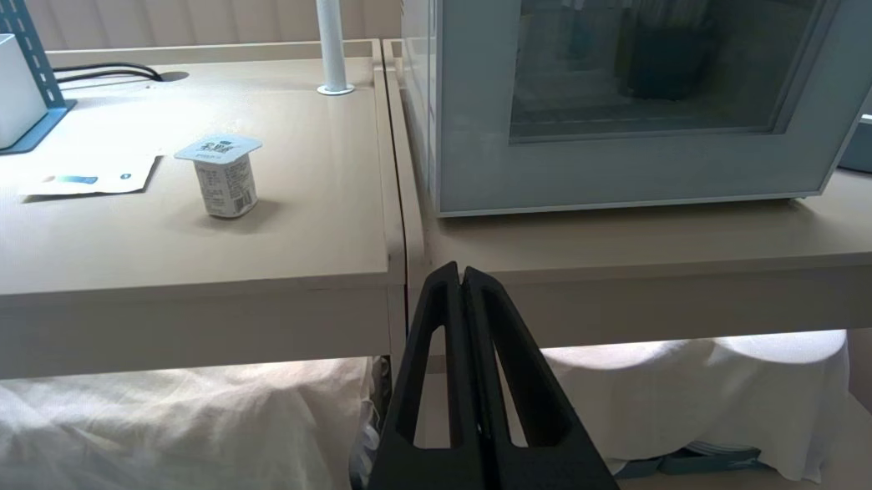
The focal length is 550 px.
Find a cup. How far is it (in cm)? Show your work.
Position in the image: (223, 176)
Endpoints: (210, 135), (251, 208)
Apparent span = √((251 − 210)² + (208 − 135)²) = 84 px
Real span ≈ 7.7 cm
Distance = focal length × real span ÷ apparent span = 550 × 7.7 ÷ 84 = 50.4 cm
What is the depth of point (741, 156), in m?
0.496
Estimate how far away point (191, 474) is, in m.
0.754
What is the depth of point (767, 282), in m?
0.497
